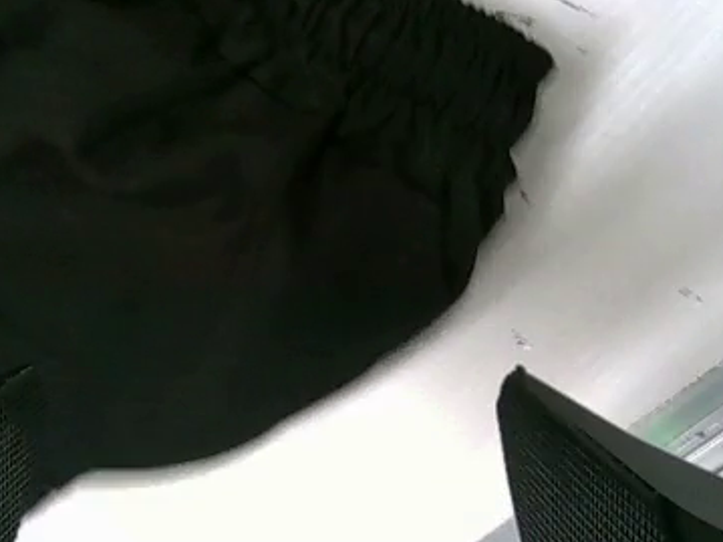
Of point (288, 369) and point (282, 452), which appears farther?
point (282, 452)

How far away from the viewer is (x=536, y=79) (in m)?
0.235

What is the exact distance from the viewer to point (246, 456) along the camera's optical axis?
322 millimetres

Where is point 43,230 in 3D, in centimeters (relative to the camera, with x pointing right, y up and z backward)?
(-10.3, 1.3, -24.7)

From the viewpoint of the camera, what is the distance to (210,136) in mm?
239

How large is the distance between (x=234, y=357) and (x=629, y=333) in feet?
0.427

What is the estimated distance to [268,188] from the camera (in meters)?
0.242

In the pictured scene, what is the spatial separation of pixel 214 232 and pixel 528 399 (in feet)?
0.446

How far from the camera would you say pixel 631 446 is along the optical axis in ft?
0.359

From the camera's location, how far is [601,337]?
0.879 feet

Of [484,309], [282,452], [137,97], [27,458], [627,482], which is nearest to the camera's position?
[627,482]

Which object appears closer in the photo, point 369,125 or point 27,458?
point 27,458

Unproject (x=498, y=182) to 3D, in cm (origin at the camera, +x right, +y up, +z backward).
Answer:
(4.1, 2.6, -24.2)

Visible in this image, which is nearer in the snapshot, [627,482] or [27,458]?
[627,482]

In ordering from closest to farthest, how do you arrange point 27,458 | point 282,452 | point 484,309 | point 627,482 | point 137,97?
point 627,482 → point 27,458 → point 137,97 → point 484,309 → point 282,452

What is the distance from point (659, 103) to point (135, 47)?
0.157 m

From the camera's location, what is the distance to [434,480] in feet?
0.997

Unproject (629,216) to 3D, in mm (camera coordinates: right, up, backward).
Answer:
(83, 17, -252)

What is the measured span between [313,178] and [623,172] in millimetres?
95

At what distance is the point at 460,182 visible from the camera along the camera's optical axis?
0.238 meters

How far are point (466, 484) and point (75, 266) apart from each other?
0.539 ft

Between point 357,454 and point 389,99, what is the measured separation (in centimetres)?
14.1

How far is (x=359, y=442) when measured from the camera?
1.003ft
